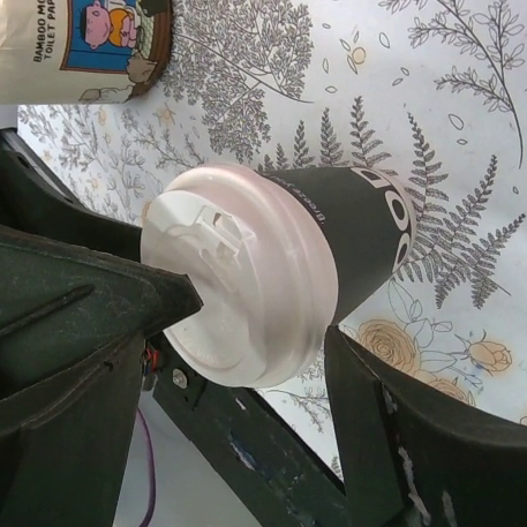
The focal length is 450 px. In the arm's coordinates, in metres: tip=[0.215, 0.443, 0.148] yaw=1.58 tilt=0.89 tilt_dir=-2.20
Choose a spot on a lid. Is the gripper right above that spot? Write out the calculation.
Lid: pixel (243, 271)
Going straight down, the gripper lands at: (243, 335)
Gap right in the picture ≈ -0.001 m
Gap up in the picture ≈ 0.023 m
Picture right, in the arm's axes = (cos(yaw), sin(yaw)) = (cos(1.58), sin(1.58)) = (-0.009, 1.000)
Picture up, in the arm's axes = (-sin(yaw), cos(yaw)) = (-1.000, -0.009)
Move = gap right · picture right + gap up · picture up = -0.001 · (-0.009, 1.000) + 0.023 · (-1.000, -0.009) = (-0.023, -0.001) m
Goal = tip + move = (0.215, 0.443) + (-0.023, -0.001) = (0.192, 0.442) m
Length of the move = √((-0.023)² + (-0.001)²) = 0.023 m
Lined up (within 0.02 m)? 0.023 ≥ 0.02, so no
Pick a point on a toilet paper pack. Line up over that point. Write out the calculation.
Toilet paper pack: pixel (40, 46)
Going straight down, the gripper lands at: (243, 335)
Gap right in the picture ≈ -0.178 m
Gap up in the picture ≈ 0.100 m
Picture right, in the arm's axes = (cos(yaw), sin(yaw)) = (cos(1.58), sin(1.58)) = (-0.009, 1.000)
Picture up, in the arm's axes = (-sin(yaw), cos(yaw)) = (-1.000, -0.009)
Move = gap right · picture right + gap up · picture up = -0.178 · (-0.009, 1.000) + 0.100 · (-1.000, -0.009) = (-0.098, -0.179) m
Goal = tip + move = (0.215, 0.443) + (-0.098, -0.179) = (0.117, 0.264) m
Length of the move = √((-0.098)² + (-0.179)²) = 0.204 m
Already lined up (within 0.02 m)? 0.204 ≥ 0.02, so no
